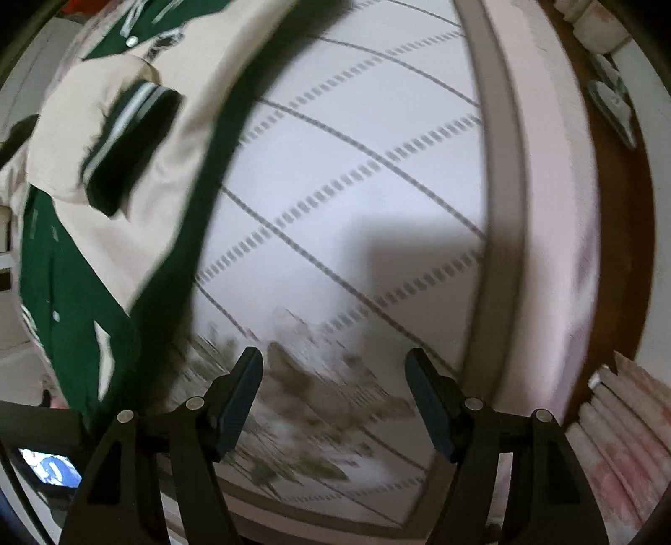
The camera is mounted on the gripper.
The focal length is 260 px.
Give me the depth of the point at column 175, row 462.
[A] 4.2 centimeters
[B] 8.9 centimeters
A
